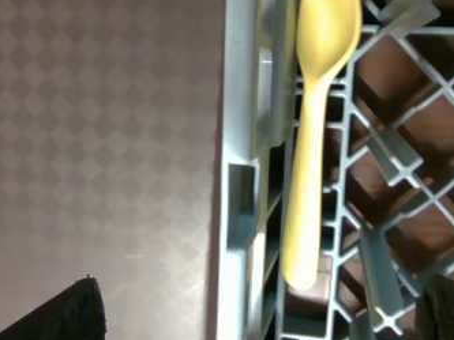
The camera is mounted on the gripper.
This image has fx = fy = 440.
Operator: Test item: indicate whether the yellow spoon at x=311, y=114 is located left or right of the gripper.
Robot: right
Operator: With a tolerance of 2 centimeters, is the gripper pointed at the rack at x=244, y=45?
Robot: Nope.
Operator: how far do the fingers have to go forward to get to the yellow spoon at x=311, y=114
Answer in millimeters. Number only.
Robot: 125
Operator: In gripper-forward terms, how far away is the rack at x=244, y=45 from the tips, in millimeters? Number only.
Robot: 65
